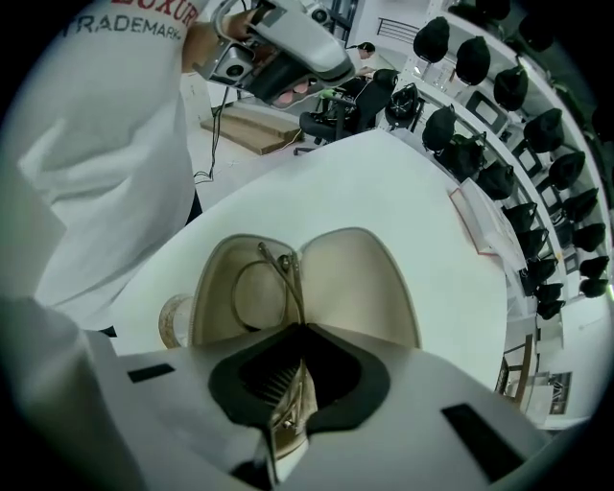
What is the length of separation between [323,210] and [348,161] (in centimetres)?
14.0

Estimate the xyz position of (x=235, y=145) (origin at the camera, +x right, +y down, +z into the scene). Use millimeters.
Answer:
(-796, -1149, 1298)

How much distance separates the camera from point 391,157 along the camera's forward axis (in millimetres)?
286

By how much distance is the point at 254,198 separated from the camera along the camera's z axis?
0.565ft

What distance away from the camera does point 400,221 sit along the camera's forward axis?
19.4 centimetres

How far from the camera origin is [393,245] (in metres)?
0.172

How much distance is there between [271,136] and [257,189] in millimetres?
1612

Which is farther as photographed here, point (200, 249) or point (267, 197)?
point (267, 197)

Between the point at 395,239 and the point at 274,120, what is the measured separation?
6.559 ft

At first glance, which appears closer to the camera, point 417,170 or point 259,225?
point 259,225

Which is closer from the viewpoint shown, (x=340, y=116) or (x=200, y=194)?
(x=340, y=116)

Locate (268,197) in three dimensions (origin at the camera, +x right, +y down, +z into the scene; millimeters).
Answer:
(-51, -67, 176)

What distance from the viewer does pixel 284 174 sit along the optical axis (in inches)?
7.80

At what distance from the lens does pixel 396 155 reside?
29.9cm

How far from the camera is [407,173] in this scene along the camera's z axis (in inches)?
10.53

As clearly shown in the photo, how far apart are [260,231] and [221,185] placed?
1.219m

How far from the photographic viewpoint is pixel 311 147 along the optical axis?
140.9cm
